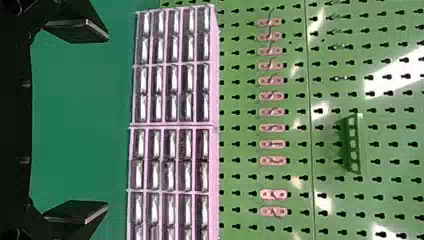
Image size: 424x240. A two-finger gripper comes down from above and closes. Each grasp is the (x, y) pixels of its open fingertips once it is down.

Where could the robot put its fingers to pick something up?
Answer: [[343, 138], [370, 149]]

